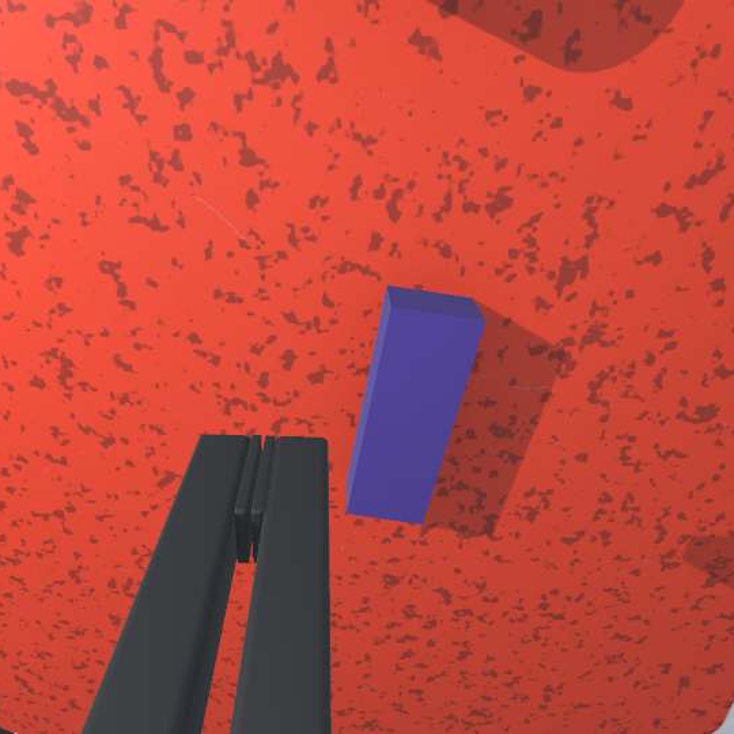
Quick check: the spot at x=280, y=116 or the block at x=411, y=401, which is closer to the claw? The block at x=411, y=401
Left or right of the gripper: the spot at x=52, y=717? Left
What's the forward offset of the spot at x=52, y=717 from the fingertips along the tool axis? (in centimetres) 10.6cm
